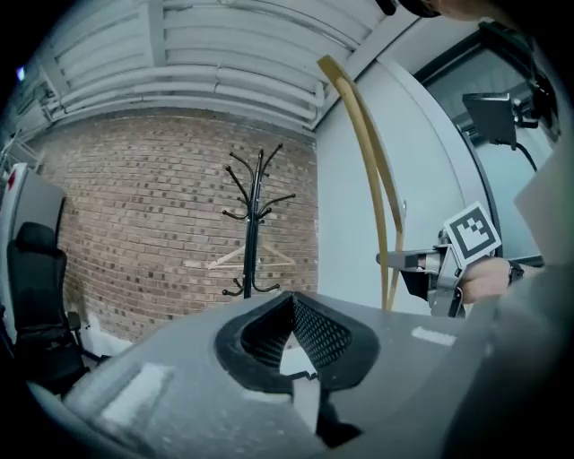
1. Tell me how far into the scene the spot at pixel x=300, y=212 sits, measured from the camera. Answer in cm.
116.2
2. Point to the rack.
x=251, y=234
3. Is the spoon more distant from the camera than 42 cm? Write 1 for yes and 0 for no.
Spoon not found.
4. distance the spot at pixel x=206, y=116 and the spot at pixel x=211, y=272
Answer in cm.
137.7
